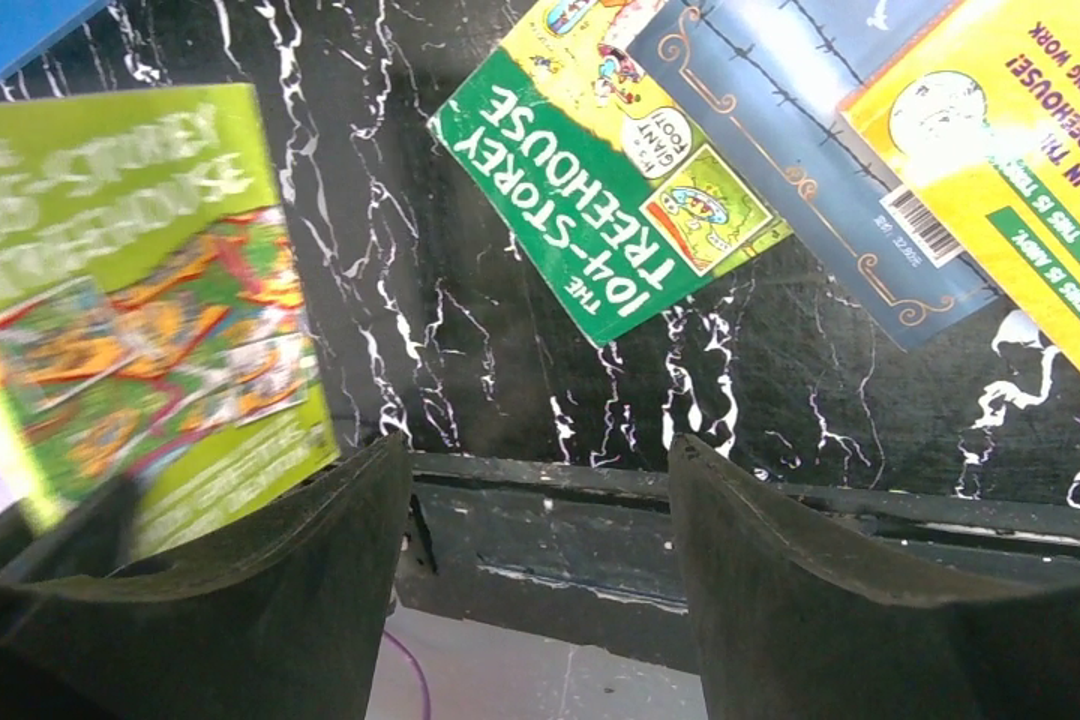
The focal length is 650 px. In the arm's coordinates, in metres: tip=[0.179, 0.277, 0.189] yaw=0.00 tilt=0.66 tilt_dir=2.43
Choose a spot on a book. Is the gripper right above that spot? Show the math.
Book: at (108, 311)
Going straight down, the gripper lands at: (709, 265)
Gap right in the picture ≈ -0.194 m
Gap up in the picture ≈ -0.010 m
Picture right, in the arm's axes = (cos(yaw), sin(yaw)) = (cos(0.00), sin(0.00)) = (1.000, 0.000)
Picture up, in the arm's axes = (-sin(yaw), cos(yaw)) = (0.000, 1.000)
Move = gap right * picture right + gap up * picture up = -0.194 * (1.000, 0.000) + (-0.010) * (0.000, 1.000) = (-0.194, -0.010) m
Goal = tip + move = (0.179, 0.277) + (-0.194, -0.010) = (-0.015, 0.267) m
Distance to move = sqrt((-0.194)^2 + (-0.010)^2) = 0.194 m
Lined up (within 0.02 m)? 0.194 >= 0.02, so no
